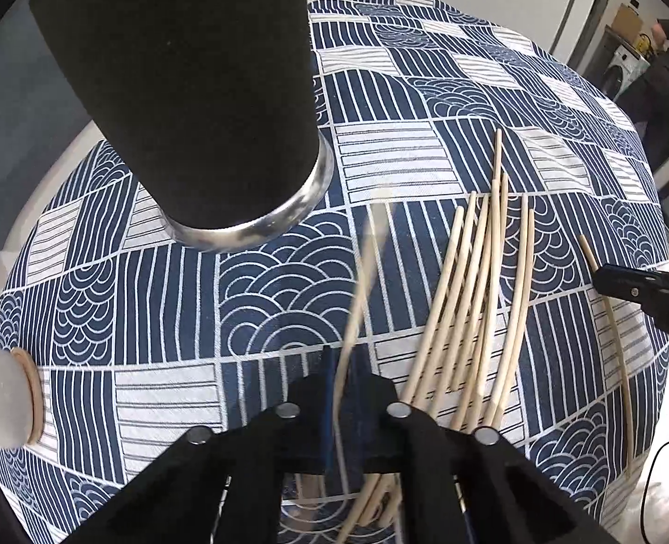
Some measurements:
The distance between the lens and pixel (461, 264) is 0.143 m.
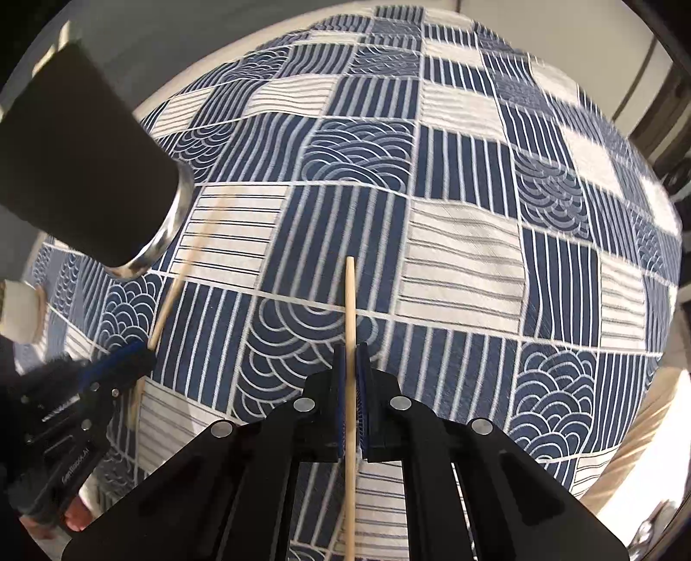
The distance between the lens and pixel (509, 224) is 0.139 m.
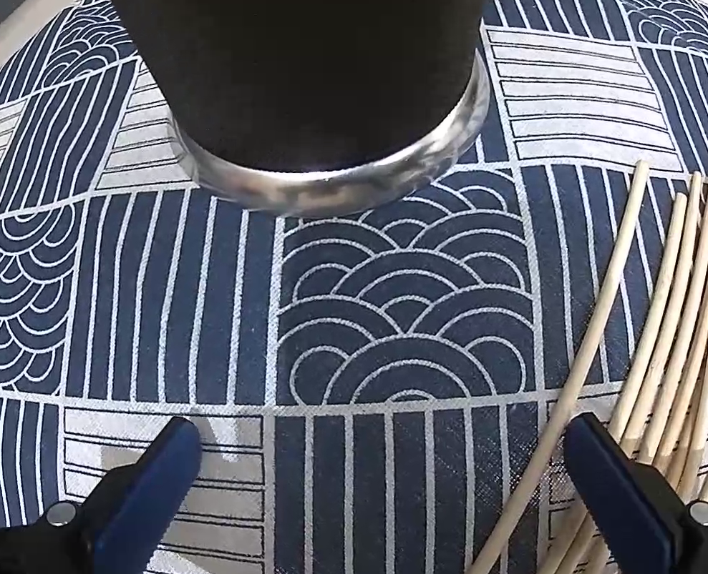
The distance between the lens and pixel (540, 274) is 0.122 m.
